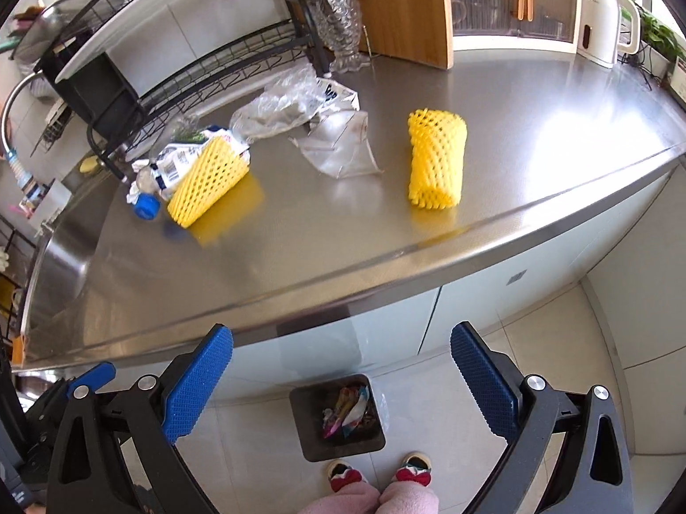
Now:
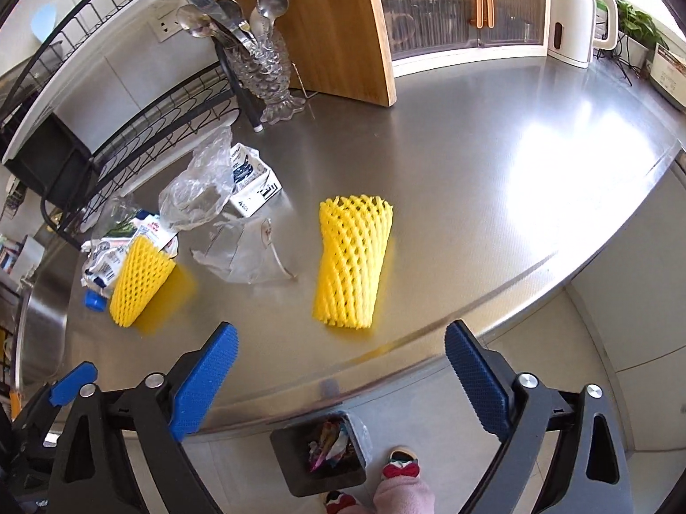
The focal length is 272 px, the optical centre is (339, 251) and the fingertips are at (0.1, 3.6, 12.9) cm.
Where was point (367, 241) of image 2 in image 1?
[451, 142]
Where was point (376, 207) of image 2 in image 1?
[456, 121]
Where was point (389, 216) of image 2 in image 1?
[464, 130]
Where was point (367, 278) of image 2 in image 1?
[453, 168]
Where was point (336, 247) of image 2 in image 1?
[426, 143]
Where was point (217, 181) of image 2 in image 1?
[305, 98]
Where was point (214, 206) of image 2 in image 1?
[296, 121]
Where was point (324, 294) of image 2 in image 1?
[418, 173]
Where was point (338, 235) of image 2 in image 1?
[427, 135]
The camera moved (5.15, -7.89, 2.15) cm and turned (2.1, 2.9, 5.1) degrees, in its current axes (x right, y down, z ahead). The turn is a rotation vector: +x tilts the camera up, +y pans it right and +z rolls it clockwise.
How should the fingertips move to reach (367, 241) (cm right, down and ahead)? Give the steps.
Match in image 1: (451, 142)
Lens distortion: too large to triangulate
Depth ≈ 16.8 cm
Right of the camera = (x − centre x) × depth ÷ focal length = (367 − 339) × 16.8 ÷ 272 = 1.7 cm
Down from the camera = (y − centre y) × depth ÷ focal length = (241 − 251) × 16.8 ÷ 272 = -0.6 cm
From the fingertips = (right, down, depth) − fingertips = (1.7, -0.6, 16.8) − (0.1, 3.6, 12.9) = (1.6, -4.2, 3.9) cm
Between the fingers? no
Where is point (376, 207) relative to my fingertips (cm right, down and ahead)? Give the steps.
Match in image 1: (456, 121)
Lens distortion: too large to triangulate
Depth ≈ 17.8 cm
Right of the camera = (x − centre x) × depth ÷ focal length = (376 − 339) × 17.8 ÷ 272 = 2.4 cm
Down from the camera = (y − centre y) × depth ÷ focal length = (207 − 251) × 17.8 ÷ 272 = -2.9 cm
From the fingertips = (right, down, depth) − fingertips = (2.4, -2.9, 17.8) − (0.1, 3.6, 12.9) = (2.3, -6.5, 4.9) cm
Between the fingers? no
